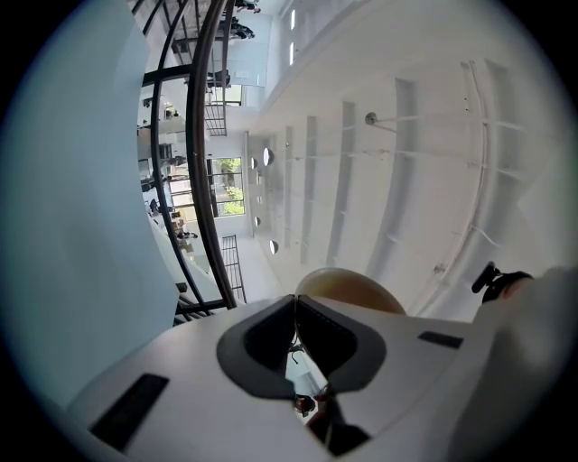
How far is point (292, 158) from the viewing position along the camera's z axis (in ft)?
17.14

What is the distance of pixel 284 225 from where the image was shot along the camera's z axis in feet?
21.62

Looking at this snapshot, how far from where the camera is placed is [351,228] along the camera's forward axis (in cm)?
344.8

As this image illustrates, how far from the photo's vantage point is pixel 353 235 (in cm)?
342.7

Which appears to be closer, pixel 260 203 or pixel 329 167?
pixel 329 167

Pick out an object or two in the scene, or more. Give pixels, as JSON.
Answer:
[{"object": "bowl", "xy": [351, 288]}]

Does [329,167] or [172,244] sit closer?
[172,244]

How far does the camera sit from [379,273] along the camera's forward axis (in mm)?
2672

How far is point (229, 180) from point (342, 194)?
6500 millimetres

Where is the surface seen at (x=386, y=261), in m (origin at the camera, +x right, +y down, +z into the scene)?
(1.977, 0.648, 2.506)

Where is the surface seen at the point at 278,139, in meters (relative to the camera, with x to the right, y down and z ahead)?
(-0.640, -4.386, 5.830)

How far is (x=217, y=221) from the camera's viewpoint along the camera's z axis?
6.99 metres

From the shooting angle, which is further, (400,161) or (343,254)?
(343,254)

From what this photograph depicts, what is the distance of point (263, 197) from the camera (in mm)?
7346

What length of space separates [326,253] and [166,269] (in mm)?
4296

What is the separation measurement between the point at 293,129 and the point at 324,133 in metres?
1.98

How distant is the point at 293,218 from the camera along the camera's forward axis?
597.8cm

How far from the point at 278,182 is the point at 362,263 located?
5146 mm
